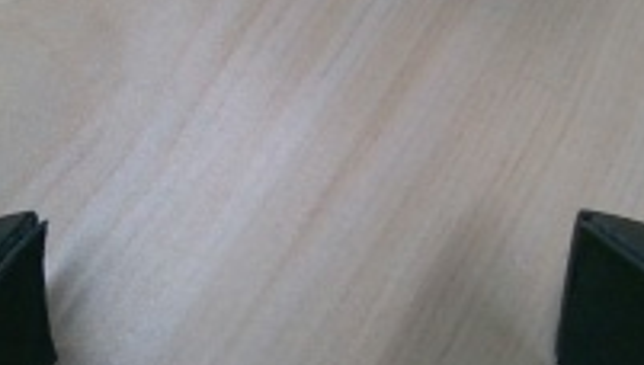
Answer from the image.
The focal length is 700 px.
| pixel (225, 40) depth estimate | 125 mm |
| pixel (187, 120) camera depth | 117 mm |
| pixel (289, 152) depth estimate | 117 mm |
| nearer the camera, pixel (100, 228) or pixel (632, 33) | pixel (100, 228) |
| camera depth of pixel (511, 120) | 126 mm |
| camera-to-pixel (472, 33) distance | 133 mm |
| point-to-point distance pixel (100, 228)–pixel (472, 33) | 76 mm |
